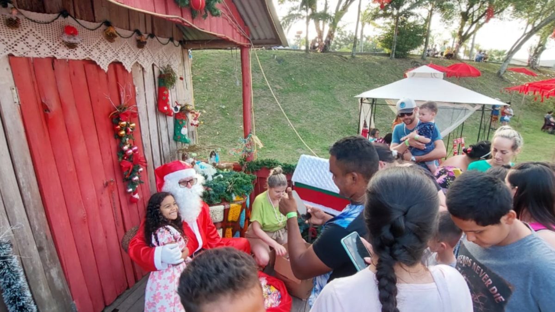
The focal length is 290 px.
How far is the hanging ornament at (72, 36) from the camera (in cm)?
230.9
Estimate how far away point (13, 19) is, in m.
1.944
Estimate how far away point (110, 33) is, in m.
2.639
